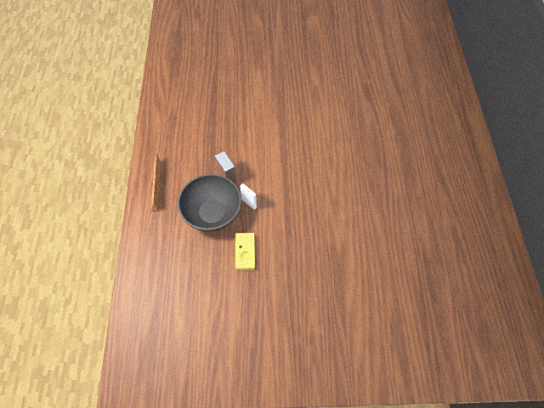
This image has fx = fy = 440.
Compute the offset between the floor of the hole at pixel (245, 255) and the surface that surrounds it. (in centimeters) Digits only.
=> 0.6
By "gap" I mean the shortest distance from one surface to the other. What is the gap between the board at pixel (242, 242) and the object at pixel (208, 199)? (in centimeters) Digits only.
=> 2.9
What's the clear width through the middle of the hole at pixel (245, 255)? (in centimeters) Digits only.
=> 2.2
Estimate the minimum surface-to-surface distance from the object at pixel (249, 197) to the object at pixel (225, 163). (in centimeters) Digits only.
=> 4.8
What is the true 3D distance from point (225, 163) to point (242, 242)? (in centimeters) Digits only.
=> 19.6
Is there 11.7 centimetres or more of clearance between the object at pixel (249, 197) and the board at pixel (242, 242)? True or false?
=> false
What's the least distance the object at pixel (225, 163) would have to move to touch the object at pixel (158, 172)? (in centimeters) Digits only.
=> 14.9
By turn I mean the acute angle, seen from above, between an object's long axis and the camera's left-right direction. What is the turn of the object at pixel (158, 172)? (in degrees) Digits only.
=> 86
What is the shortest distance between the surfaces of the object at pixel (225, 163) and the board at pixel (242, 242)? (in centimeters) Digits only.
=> 13.7
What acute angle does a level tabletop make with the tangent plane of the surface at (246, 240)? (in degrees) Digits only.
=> 0
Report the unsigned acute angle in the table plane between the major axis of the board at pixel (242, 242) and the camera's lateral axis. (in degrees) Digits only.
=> 88
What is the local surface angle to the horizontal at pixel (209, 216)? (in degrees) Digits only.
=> 0
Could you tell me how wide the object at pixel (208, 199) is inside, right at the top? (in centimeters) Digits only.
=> 14.1
